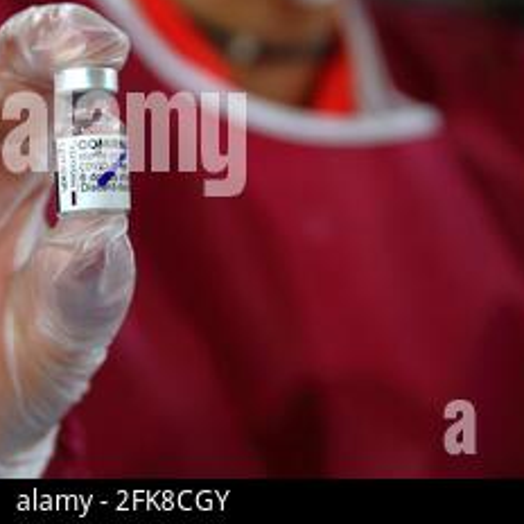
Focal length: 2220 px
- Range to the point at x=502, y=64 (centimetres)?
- 98.2 cm
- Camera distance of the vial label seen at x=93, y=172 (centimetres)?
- 56.5 cm
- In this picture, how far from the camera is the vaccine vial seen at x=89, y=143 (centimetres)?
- 56.3 cm
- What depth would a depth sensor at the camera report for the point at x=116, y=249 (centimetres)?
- 57.9 cm
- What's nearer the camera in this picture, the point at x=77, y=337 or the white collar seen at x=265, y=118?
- The point at x=77, y=337
